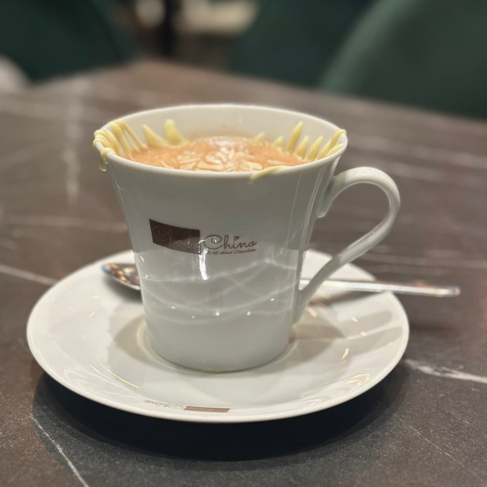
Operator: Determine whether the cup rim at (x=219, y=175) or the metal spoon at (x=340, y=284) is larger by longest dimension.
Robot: The metal spoon
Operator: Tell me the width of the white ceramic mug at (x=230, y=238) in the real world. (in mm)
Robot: Roughly 105mm
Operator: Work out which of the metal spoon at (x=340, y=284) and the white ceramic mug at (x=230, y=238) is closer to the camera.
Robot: The white ceramic mug
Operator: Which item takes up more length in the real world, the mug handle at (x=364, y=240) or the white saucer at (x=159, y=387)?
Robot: The white saucer
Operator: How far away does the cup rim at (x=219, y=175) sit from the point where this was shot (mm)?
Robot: Roughly 297mm
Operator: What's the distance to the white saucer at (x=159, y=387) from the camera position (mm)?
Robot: Roughly 326mm
